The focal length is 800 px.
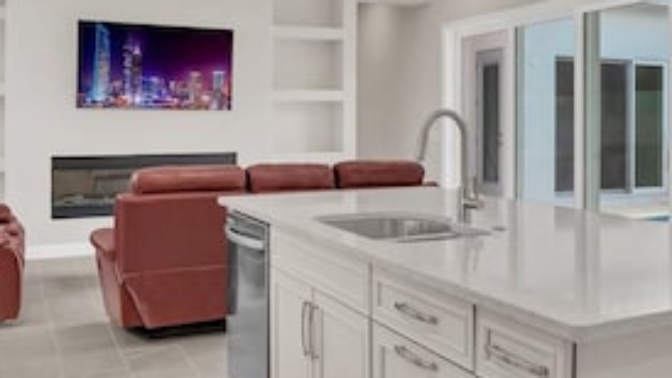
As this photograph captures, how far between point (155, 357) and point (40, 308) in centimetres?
158

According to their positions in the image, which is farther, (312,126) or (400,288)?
(312,126)

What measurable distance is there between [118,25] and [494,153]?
3.96 m

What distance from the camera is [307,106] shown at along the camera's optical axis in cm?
925

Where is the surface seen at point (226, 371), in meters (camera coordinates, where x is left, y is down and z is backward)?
(0.51, 0.87, -4.11)

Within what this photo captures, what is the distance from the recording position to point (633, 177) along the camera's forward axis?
6506mm

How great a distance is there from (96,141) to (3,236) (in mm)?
2687

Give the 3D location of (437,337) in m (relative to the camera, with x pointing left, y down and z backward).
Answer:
(-0.25, 0.35, -1.92)

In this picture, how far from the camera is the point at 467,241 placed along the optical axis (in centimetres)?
232

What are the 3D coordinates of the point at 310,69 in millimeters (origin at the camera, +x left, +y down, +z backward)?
(277, -1394, -9279)

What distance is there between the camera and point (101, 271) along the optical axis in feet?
17.2

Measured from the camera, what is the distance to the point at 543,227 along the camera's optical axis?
2.59 metres

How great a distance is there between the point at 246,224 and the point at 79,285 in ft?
11.2

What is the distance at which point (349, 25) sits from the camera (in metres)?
8.92

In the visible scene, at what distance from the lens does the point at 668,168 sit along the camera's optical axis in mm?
5804

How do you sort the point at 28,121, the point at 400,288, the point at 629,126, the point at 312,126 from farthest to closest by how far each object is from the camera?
the point at 312,126, the point at 28,121, the point at 629,126, the point at 400,288

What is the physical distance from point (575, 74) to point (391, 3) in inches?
123

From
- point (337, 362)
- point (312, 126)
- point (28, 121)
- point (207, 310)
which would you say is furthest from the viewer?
point (312, 126)

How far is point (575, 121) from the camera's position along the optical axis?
697cm

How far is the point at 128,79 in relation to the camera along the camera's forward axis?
25.7ft

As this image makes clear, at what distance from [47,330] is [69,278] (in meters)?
1.64

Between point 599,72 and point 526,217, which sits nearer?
point 526,217
